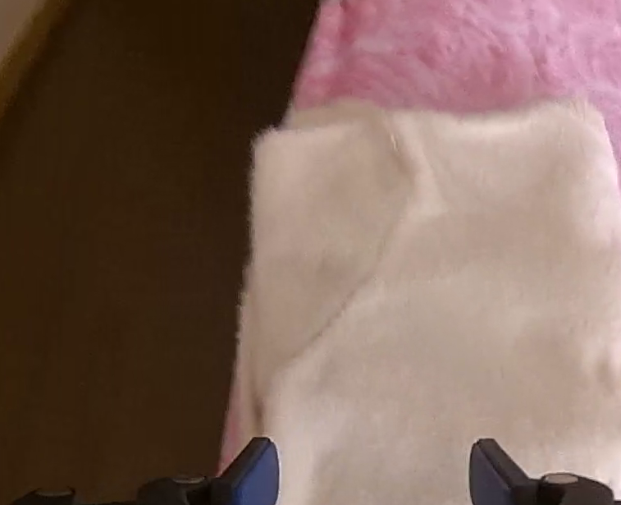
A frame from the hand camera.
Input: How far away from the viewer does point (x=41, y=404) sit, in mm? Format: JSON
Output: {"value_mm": 926}
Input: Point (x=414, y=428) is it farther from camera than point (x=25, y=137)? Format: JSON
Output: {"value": false}
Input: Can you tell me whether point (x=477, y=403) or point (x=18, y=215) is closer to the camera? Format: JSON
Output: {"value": "point (x=477, y=403)"}
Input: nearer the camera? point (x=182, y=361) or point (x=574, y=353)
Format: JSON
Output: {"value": "point (x=574, y=353)"}
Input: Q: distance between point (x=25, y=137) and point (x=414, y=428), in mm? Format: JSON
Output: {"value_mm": 1133}
